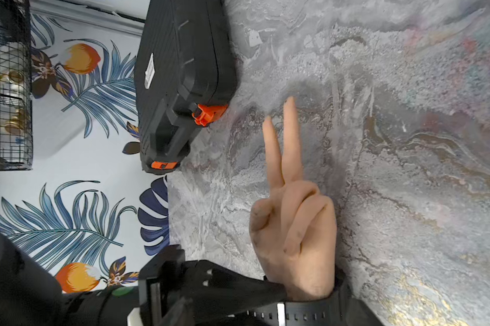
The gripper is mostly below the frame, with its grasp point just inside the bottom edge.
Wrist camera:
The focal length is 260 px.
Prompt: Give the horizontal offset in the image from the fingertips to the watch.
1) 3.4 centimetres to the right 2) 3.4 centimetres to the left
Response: 1

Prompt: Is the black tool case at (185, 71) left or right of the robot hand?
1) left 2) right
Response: 1

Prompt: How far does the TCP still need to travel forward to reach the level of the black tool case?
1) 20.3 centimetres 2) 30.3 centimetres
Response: 2

